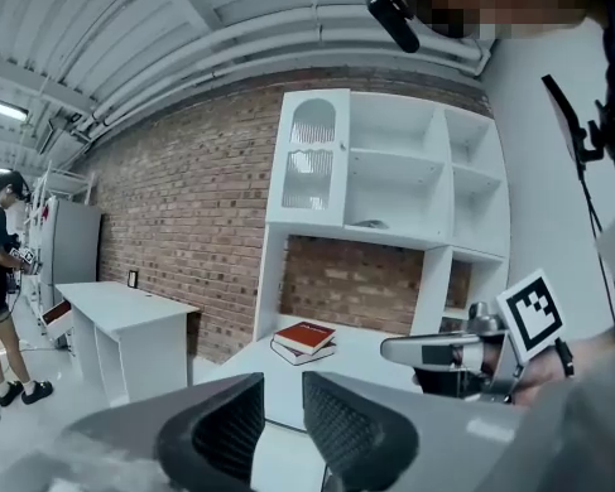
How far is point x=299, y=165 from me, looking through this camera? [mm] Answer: 747 millimeters
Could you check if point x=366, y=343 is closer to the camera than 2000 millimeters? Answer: yes
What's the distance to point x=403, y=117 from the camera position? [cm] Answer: 82.7 centimeters
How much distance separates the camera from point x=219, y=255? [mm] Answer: 1091 millimeters
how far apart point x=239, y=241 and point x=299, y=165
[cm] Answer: 57.8 centimeters
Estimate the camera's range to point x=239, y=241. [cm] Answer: 108.0 centimeters
